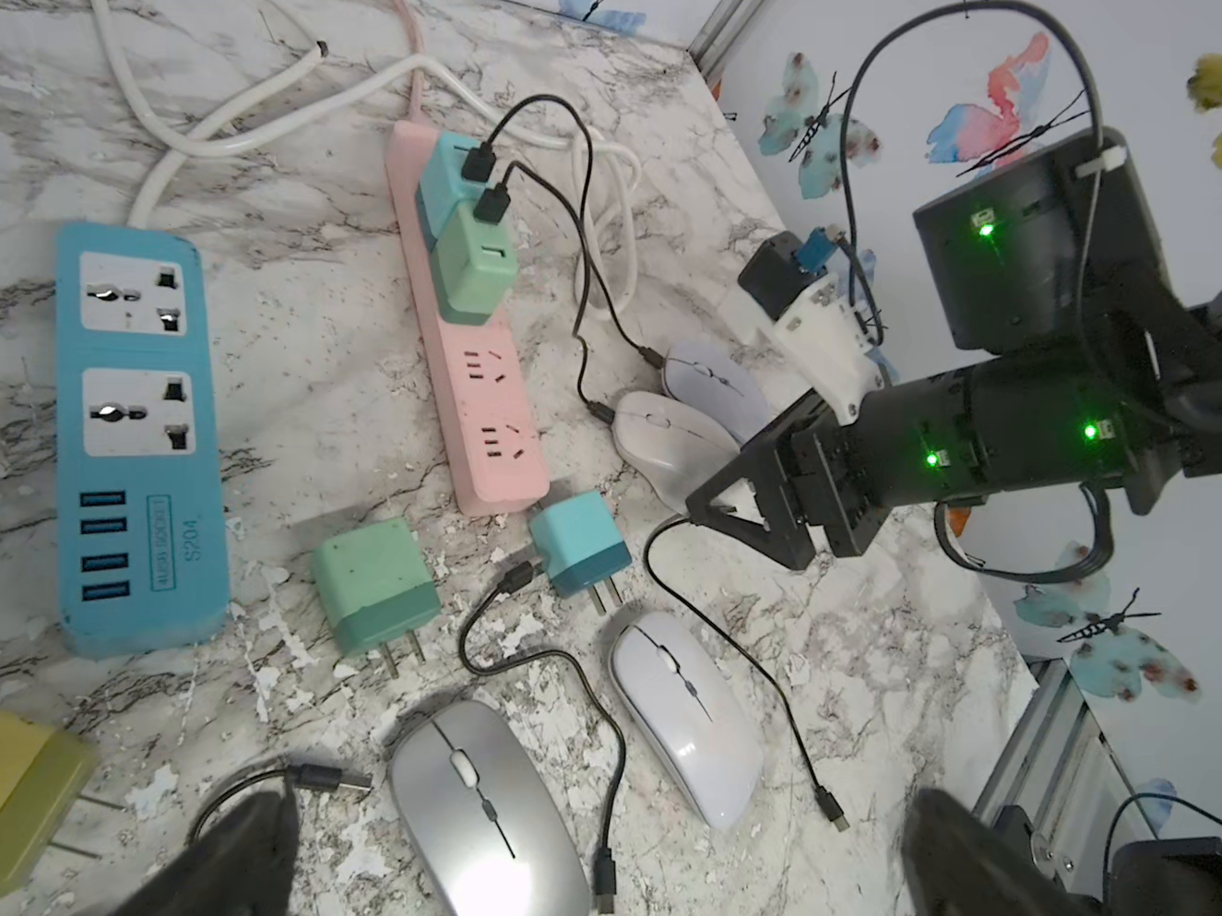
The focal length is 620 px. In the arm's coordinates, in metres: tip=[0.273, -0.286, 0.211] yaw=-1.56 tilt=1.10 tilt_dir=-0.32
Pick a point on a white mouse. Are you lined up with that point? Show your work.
White mouse: pixel (674, 442)
Spot straight below the gripper: (308, 837)
Error right in the image ≈ 0.173 m
Error up in the image ≈ 0.209 m
Image right, in the arm's axes = (cos(yaw), sin(yaw)) = (cos(-1.56), sin(-1.56)) = (0.011, -1.000)
Image up, in the arm's axes = (-sin(yaw), cos(yaw)) = (1.000, 0.011)
Move = error right × image right + error up × image up = 0.173 × (0.011, -1.000) + 0.209 × (1.000, 0.011) = (0.211, -0.171) m
Target = tip + move = (0.273, -0.286) + (0.211, -0.171) = (0.484, -0.457) m
Distance to move = √(0.211² + (-0.171)²) = 0.272 m
Lined up (within 0.02 m)? 0.272 ≥ 0.02, so no
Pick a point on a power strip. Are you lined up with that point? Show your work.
Power strip: pixel (139, 472)
Spot straight below the gripper: (308, 837)
Error right in the image ≈ -0.089 m
Error up in the image ≈ 0.107 m
Image right, in the arm's axes = (cos(yaw), sin(yaw)) = (cos(-1.56), sin(-1.56)) = (0.011, -1.000)
Image up, in the arm's axes = (-sin(yaw), cos(yaw)) = (1.000, 0.011)
Move = error right × image right + error up × image up = -0.089 × (0.011, -1.000) + 0.107 × (1.000, 0.011) = (0.106, 0.090) m
Target = tip + move = (0.273, -0.286) + (0.106, 0.090) = (0.379, -0.196) m
Distance to move = √(0.106² + 0.090²) = 0.139 m
Lined up (within 0.02 m)? 0.139 ≥ 0.02, so no
